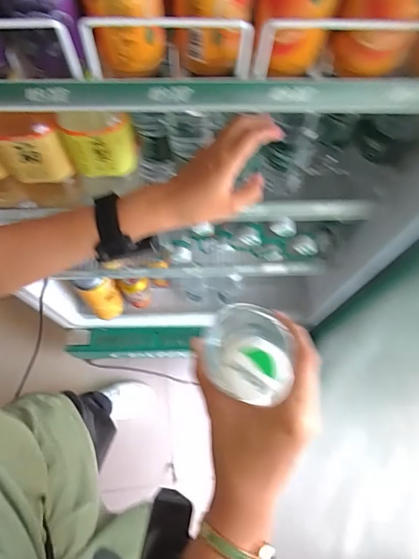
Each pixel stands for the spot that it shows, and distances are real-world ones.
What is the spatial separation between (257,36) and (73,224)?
0.236 meters

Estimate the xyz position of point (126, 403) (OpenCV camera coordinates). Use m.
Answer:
(-0.256, 0.352, 1.232)

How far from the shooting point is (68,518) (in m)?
0.386

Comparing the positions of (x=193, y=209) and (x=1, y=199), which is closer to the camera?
(x=193, y=209)

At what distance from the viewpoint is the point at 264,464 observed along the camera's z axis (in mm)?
278

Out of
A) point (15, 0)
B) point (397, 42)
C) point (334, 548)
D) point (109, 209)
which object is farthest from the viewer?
point (334, 548)

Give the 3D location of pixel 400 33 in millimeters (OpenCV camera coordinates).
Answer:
(149, -195, 279)

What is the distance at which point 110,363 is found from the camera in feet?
4.305

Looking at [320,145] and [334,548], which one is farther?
[334,548]

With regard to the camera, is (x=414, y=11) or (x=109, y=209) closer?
(x=414, y=11)

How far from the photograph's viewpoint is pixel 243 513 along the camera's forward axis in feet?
0.912

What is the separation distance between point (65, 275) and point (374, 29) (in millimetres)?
709

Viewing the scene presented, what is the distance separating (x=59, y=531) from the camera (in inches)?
14.67

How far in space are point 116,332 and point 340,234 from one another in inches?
26.59

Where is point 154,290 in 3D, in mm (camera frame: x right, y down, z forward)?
(-165, 15, 1129)

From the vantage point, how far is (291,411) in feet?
0.899

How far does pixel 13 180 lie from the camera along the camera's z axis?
510 millimetres

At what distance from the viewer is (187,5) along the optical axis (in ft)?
0.886

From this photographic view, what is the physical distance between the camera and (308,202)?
1.835 ft

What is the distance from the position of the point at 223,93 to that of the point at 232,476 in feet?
0.969

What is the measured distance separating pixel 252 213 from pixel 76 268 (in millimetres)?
399

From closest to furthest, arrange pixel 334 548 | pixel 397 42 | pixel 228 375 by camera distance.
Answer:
pixel 228 375 → pixel 397 42 → pixel 334 548

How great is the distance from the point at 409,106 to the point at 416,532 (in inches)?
26.99
